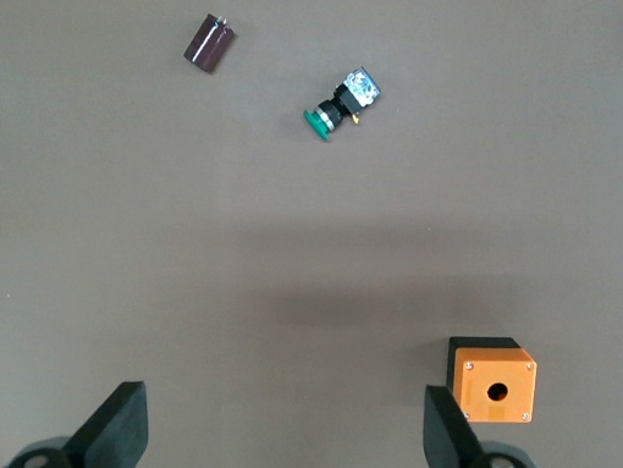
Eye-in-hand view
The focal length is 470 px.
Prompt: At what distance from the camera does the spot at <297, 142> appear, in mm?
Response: 516 millimeters

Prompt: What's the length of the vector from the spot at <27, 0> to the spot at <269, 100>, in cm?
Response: 27.6 centimeters

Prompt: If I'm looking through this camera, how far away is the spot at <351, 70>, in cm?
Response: 49.8 centimeters

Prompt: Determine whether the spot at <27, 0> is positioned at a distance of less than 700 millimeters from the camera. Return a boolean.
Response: True

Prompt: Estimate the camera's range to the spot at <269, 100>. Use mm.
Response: 508 millimeters

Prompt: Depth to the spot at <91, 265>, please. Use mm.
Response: 555 millimeters

